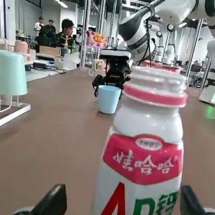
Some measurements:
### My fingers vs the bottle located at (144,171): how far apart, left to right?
1.4 centimeters right

